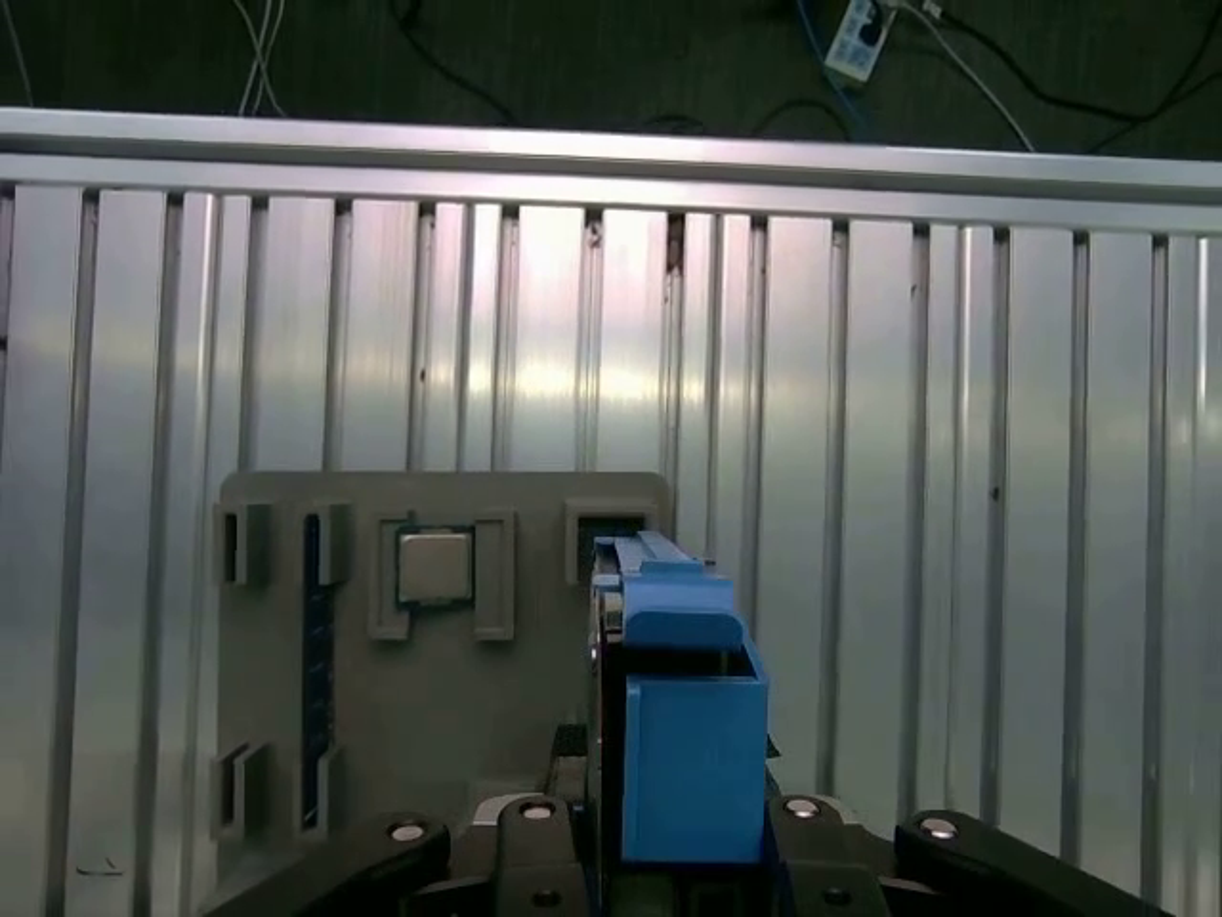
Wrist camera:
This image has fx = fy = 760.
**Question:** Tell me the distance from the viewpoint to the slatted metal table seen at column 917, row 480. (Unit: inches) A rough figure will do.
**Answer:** Around 15 in.

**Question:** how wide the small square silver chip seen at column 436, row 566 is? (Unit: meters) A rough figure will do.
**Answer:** Around 0.03 m across.

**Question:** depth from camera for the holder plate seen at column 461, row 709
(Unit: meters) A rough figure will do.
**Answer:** That's 0.35 m.

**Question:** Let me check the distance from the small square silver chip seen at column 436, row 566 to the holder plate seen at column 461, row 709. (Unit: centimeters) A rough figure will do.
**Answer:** Estimated: 7 cm.

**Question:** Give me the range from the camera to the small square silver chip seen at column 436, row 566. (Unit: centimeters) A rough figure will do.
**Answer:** About 34 cm from the camera.

